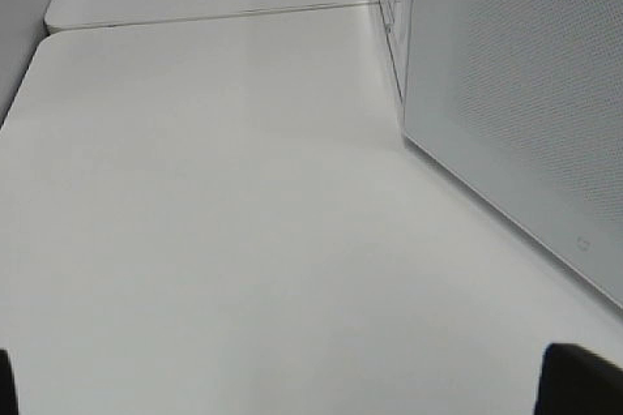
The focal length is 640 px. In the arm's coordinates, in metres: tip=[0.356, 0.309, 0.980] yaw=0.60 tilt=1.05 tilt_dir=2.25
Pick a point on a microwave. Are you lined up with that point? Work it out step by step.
Microwave: pixel (546, 54)
Spot straight below the gripper: below the picture
Offset right in the picture ~ 0.138 m
Offset up in the picture ~ 0.251 m
Picture right, in the arm's axes = (cos(yaw), sin(yaw)) = (cos(0.60), sin(0.60)) = (0.825, 0.565)
Picture up, in the arm's axes = (-sin(yaw), cos(yaw)) = (-0.565, 0.825)
Move = offset right * picture right + offset up * picture up = 0.138 * (0.825, 0.565) + 0.251 * (-0.565, 0.825) = (-0.028, 0.285) m
Target = tip + move = (0.356, 0.309) + (-0.028, 0.285) = (0.328, 0.594) m
Distance to move = sqrt((-0.028)**2 + 0.285**2) = 0.286 m
Lined up (within 0.02 m)? 0.286 >= 0.02, so no
